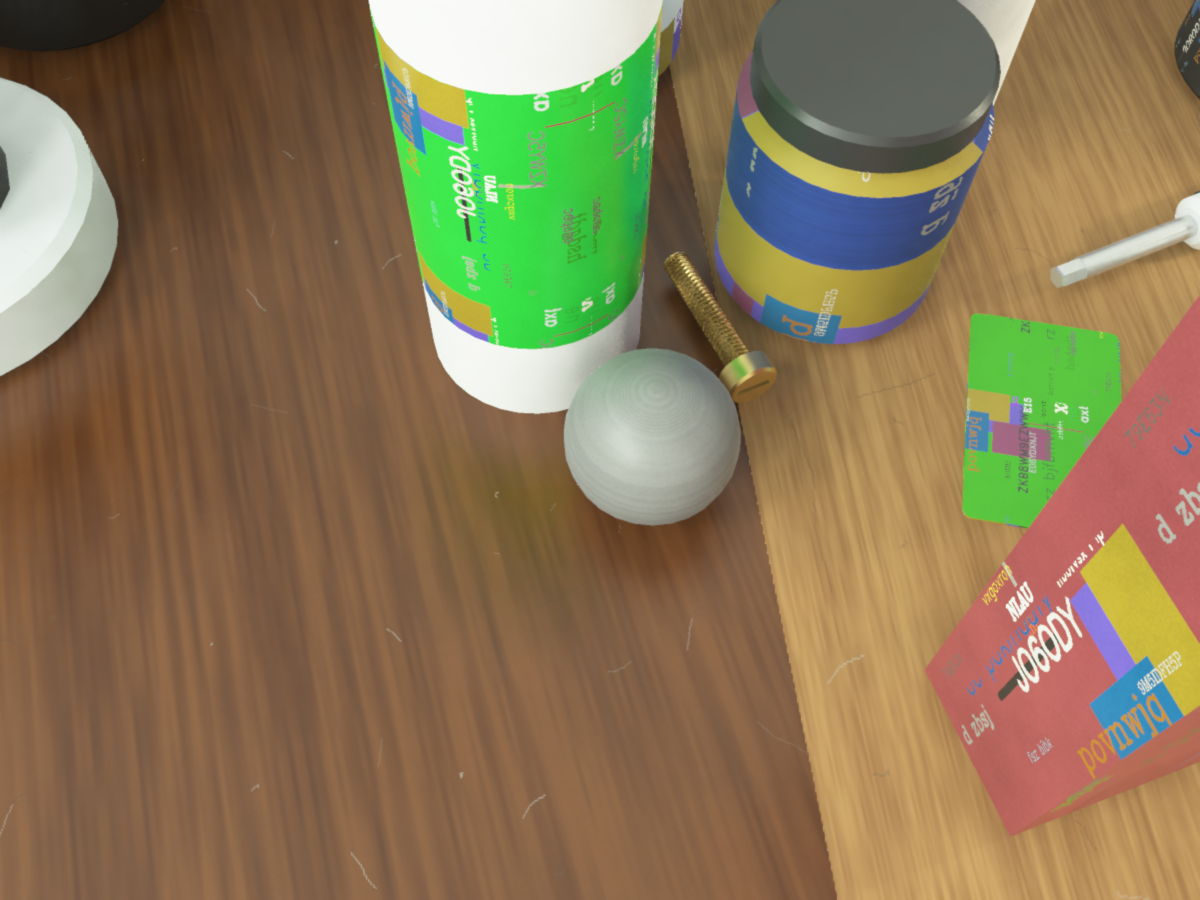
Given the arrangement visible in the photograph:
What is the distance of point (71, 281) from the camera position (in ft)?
1.400

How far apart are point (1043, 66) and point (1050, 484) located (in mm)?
204

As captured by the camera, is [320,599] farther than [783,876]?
Yes

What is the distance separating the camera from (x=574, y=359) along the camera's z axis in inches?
15.75

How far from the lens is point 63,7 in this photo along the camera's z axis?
490mm

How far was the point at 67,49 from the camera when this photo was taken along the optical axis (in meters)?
0.511

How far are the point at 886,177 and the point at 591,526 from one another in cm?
14.6

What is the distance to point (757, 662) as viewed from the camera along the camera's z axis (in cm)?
38.0

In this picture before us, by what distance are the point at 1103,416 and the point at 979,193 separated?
107 mm

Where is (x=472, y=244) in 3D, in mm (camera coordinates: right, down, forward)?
(-37, -59, 348)

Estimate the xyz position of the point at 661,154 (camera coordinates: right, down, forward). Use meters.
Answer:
(0.025, -0.119, 0.485)

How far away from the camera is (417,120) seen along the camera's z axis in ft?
1.036

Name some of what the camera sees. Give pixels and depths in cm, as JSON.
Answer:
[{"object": "bolt", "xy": [735, 358], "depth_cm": 42.0}, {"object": "card", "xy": [1031, 411], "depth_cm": 42.5}]

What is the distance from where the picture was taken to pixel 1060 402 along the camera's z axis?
1.402ft

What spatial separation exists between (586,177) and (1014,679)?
0.579ft

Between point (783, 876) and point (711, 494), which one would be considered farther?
point (711, 494)

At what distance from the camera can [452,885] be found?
0.346 m

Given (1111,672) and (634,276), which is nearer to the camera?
(1111,672)
